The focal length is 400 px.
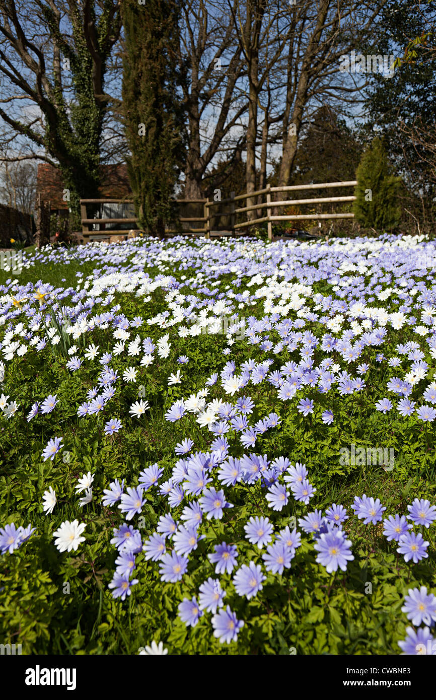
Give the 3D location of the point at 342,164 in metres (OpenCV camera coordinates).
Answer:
(7.19, -10.71, 23.05)

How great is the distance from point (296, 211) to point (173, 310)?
69.5 feet

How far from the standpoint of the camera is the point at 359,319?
131 inches

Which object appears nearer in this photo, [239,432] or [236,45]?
[239,432]

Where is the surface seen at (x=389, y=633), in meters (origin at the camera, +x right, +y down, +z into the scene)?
(0.49, 0.80, 1.13)

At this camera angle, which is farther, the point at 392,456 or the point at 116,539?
the point at 392,456

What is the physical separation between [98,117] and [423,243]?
18.3 m

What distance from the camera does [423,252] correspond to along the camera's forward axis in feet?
18.1

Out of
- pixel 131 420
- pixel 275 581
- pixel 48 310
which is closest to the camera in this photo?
pixel 275 581

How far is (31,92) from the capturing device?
56.3 ft

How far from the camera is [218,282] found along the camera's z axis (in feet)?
14.3

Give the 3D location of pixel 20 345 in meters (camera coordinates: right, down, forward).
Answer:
(-1.60, -0.04, 3.25)

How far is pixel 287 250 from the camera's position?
6602mm

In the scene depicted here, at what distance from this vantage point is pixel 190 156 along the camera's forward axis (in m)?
19.5

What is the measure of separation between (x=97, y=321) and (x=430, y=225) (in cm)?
1060

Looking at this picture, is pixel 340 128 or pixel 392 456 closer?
pixel 392 456

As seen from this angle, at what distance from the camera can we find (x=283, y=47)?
48.4 feet

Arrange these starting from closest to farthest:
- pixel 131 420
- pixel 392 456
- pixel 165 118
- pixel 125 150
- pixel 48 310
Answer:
pixel 392 456, pixel 131 420, pixel 48 310, pixel 165 118, pixel 125 150

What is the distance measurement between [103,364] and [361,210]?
882 cm

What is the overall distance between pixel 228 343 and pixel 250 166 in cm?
1648

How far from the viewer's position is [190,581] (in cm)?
130

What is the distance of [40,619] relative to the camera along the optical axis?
122 cm

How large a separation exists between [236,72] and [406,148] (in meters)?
9.48
